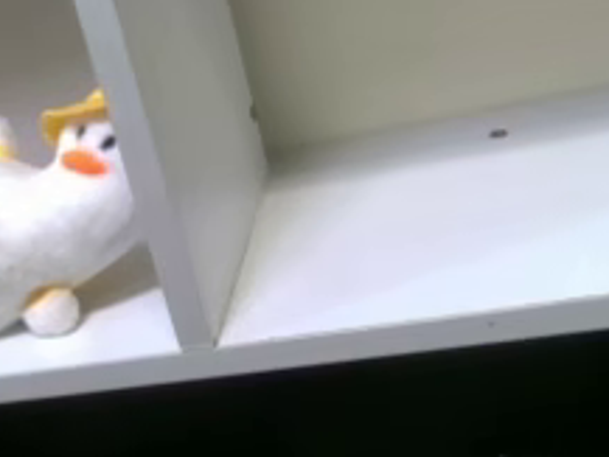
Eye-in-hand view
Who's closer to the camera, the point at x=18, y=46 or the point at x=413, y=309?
the point at x=413, y=309
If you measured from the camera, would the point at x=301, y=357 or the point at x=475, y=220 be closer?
the point at x=301, y=357
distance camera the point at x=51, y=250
342 mm
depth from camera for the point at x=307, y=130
495 mm
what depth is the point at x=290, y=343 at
318 mm
